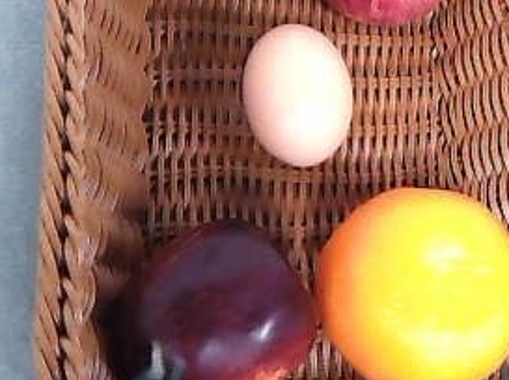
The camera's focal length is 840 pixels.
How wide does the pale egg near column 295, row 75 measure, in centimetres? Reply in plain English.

The width of the pale egg near column 295, row 75 is 4.2 cm.

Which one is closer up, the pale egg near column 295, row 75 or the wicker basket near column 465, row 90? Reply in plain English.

From the camera's viewpoint, the closer of the pale egg near column 295, row 75 and the wicker basket near column 465, row 90 is the pale egg.

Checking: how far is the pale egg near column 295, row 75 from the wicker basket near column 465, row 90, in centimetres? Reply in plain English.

The segment joining the pale egg near column 295, row 75 and the wicker basket near column 465, row 90 has a length of 8.7 cm.

